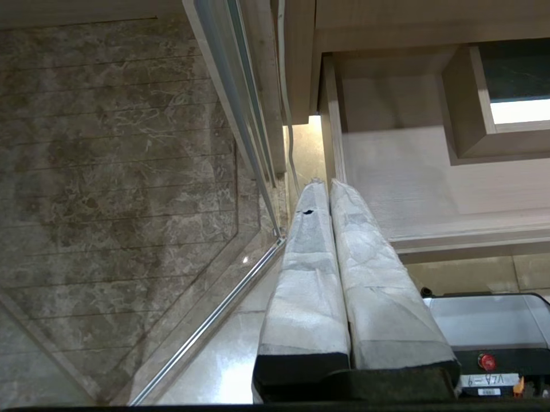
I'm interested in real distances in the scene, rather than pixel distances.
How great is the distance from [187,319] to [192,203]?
0.919ft

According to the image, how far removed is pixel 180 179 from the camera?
0.96 m

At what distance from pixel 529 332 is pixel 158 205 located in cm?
83.8

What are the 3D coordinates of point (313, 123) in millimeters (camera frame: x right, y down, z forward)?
(101, -220, 989)

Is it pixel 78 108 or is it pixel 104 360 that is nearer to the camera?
pixel 104 360

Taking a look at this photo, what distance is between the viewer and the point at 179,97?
1.02 meters

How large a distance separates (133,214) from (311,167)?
1.523 feet

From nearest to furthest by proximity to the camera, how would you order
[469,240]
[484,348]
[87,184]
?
[469,240] < [484,348] < [87,184]

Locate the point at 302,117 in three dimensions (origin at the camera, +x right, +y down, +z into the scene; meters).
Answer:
(0.056, -0.183, 0.772)

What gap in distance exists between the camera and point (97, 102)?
3.384ft

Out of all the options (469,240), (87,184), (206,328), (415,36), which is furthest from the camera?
(87,184)

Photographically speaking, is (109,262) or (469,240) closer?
(469,240)

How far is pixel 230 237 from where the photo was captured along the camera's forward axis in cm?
91.9

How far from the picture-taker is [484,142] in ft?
2.08

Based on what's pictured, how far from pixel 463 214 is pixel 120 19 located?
105.0 cm

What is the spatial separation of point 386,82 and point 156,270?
66.9cm

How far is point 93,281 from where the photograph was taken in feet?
2.95

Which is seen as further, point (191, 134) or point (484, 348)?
point (191, 134)

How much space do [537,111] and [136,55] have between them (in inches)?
39.59

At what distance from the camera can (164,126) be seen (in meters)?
1.00

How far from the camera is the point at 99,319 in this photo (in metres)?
0.88

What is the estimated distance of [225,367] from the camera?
0.86 meters

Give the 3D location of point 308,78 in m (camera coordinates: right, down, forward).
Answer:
(0.057, -0.220, 0.638)
